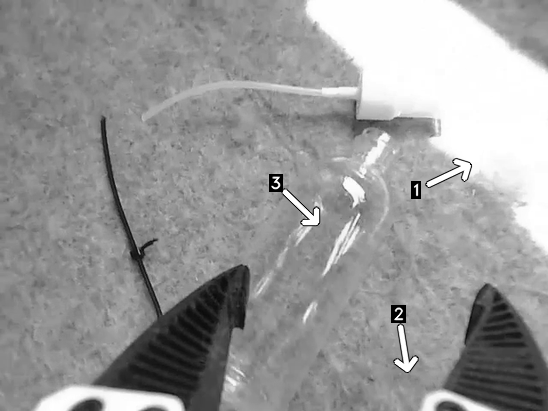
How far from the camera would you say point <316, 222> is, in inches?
6.8 inches

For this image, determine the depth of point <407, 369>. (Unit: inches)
5.9 inches

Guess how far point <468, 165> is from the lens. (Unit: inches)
6.7 inches

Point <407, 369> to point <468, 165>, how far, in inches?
3.5 inches

